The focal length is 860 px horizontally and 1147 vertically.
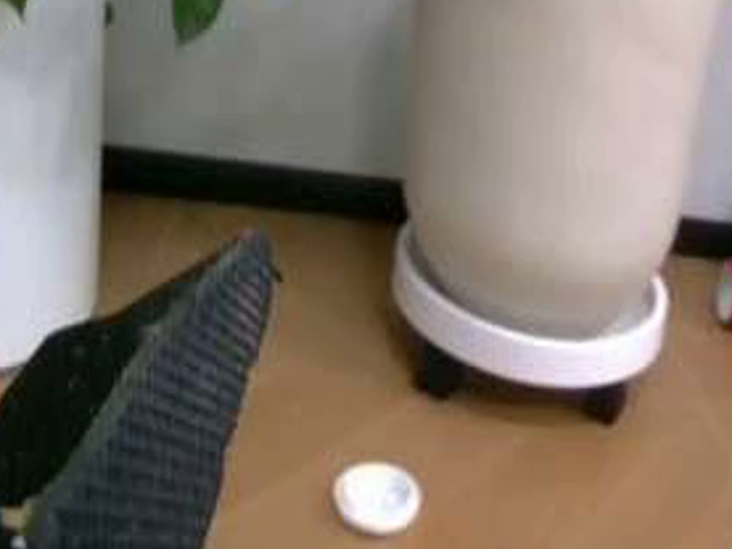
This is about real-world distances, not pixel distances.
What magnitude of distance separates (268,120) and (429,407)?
1.854 ft

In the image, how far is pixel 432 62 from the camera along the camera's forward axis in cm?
104.9

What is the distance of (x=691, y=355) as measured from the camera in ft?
4.18

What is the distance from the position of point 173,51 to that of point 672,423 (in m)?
0.91

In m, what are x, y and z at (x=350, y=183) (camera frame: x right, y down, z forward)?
(-0.021, -0.120, 1.519)

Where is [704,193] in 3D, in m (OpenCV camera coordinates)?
(0.643, -0.115, 1.536)

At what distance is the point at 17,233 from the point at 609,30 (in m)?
0.69

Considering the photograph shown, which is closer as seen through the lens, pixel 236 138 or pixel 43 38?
pixel 43 38

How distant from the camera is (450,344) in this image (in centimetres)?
108.3

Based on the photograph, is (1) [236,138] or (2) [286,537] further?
(1) [236,138]

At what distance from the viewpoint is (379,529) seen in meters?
0.91

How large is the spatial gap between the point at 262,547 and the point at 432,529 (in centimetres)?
17.6

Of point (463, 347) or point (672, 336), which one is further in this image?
point (672, 336)

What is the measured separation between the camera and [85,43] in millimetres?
1084

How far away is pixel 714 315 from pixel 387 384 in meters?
0.62

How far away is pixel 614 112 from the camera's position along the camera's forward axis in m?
0.95

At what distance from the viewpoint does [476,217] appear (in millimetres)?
1026

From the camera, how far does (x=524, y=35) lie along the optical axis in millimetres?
941

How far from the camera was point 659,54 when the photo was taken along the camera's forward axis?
3.074 ft

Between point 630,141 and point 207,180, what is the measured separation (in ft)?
2.60

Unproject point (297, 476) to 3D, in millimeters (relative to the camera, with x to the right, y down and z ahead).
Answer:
(-71, 169, 992)
